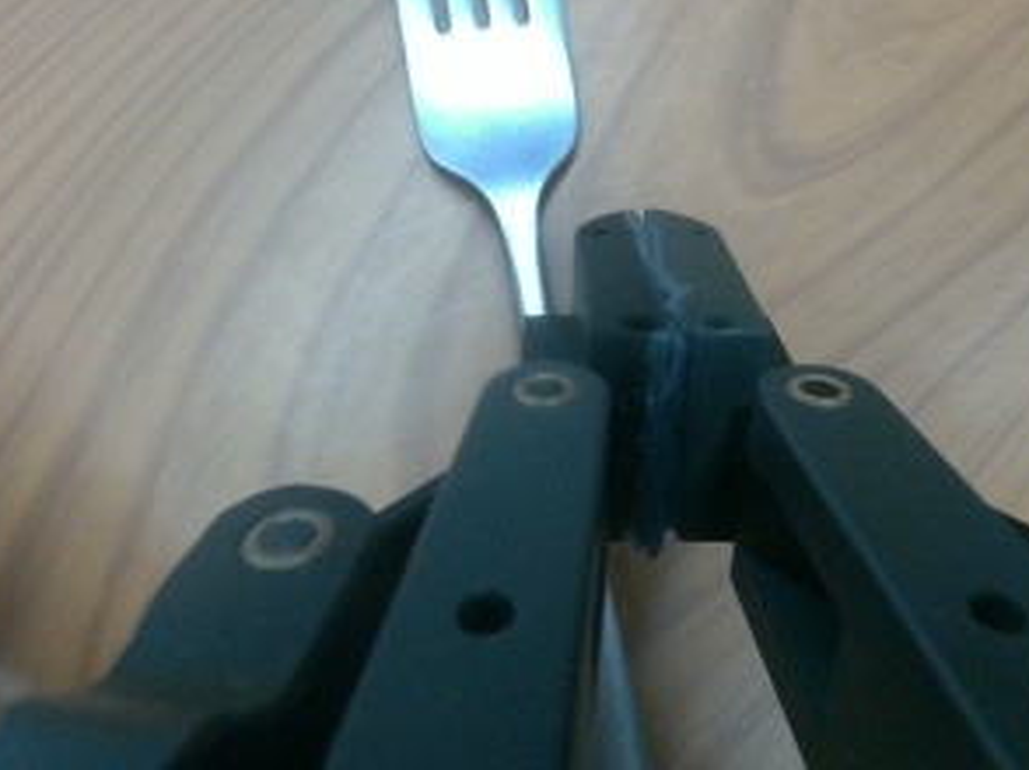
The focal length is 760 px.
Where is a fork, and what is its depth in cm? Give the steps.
Pixel: (484, 89)
Edge pixels: (419, 129), (578, 105)
Size in the image = √((578 − 419)² + (129 − 105)²) = 161 px
Physical size ≈ 2.4 cm
Depth = focal length × physical size ÷ size in the image = 760 × 2.4 ÷ 161 = 11.3 cm
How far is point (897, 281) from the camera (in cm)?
11.8
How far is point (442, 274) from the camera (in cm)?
11.0
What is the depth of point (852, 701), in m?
0.062
